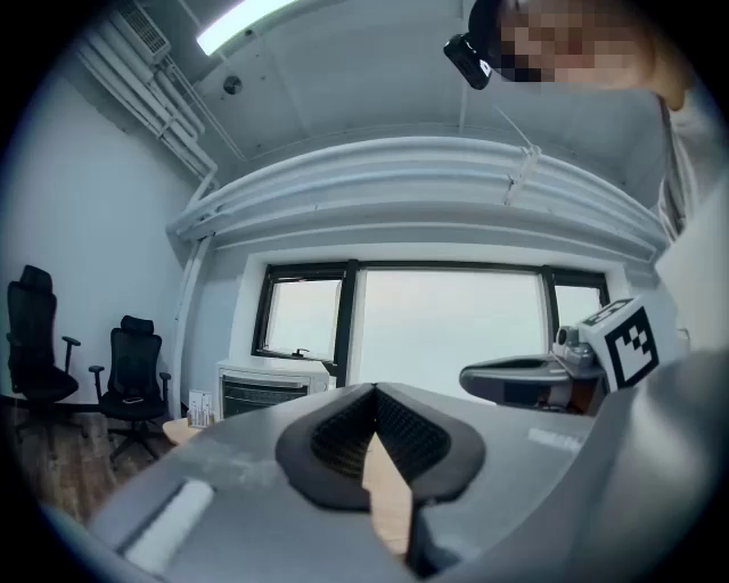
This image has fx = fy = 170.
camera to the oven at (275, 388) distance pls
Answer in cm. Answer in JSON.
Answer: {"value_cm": 53}
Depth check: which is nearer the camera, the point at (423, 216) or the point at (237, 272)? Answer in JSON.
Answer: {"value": "point at (423, 216)"}
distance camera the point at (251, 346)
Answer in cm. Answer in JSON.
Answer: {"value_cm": 142}
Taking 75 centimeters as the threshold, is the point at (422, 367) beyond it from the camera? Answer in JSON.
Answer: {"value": true}
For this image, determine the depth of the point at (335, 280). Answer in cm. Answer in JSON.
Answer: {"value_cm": 147}
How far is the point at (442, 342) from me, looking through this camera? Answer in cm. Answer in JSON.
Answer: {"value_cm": 116}
